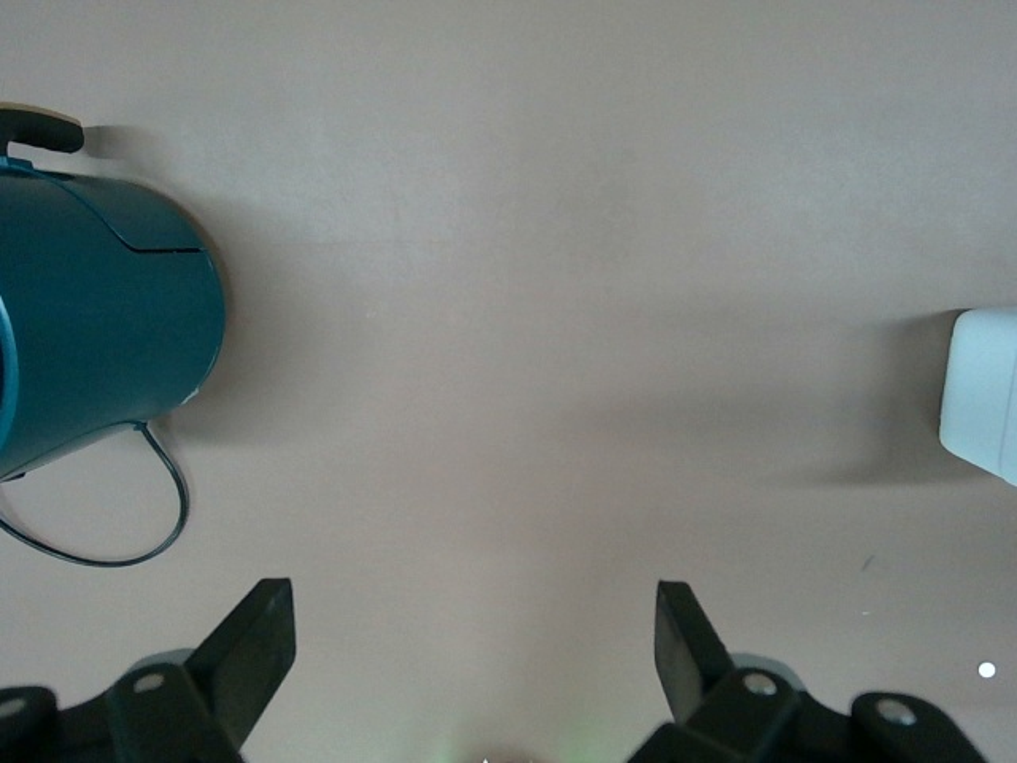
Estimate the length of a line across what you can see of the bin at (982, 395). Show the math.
Physical span ≈ 14.2 cm
Edges: (978, 309), (978, 466)
Span in pixels = 466 - 309 = 157 px
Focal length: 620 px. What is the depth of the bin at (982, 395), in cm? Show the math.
Depth = focal length · physical span / span in pixels = 620 · 14.2 / 157 = 56.1 cm
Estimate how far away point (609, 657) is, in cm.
67.1
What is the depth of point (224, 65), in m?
0.555
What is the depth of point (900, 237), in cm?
56.8
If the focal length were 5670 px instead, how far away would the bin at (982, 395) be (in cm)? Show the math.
Depth = focal length · physical span / span in pixels = 5670 · 14.2 / 157 = 512.8 cm
